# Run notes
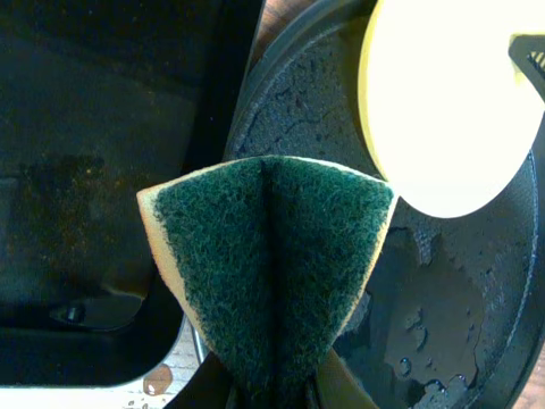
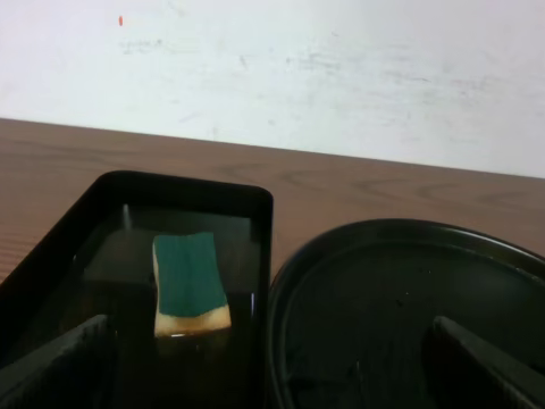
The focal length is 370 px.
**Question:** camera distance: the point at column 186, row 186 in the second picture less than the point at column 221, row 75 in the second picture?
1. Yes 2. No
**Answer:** 1

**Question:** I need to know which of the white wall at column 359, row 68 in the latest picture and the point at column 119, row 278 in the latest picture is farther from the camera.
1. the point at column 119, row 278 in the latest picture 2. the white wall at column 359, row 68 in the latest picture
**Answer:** 2

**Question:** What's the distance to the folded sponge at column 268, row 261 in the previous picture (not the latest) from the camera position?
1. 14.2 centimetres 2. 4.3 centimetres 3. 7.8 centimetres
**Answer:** 3

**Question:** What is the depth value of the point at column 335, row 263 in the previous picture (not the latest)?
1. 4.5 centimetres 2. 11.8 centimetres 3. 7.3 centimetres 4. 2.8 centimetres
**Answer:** 3

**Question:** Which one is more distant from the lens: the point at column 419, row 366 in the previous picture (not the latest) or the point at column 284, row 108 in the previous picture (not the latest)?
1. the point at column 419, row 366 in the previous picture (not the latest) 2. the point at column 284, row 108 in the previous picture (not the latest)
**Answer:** 1

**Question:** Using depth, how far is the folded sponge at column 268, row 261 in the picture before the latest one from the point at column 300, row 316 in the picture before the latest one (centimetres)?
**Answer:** 1.3 centimetres

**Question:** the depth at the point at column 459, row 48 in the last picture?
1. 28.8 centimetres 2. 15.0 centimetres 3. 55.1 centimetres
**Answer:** 3

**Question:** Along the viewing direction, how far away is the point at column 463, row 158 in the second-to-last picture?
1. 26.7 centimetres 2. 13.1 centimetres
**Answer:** 1

